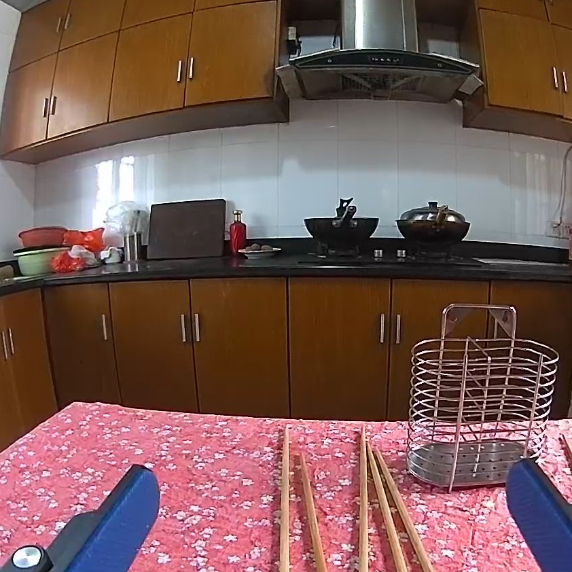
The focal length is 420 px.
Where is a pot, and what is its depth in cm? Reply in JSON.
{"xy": [435, 227], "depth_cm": 162.8}
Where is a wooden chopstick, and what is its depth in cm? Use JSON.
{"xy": [393, 491], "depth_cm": 37.6}
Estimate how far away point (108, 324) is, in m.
1.571
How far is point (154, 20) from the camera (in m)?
1.422
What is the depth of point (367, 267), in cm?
149.2
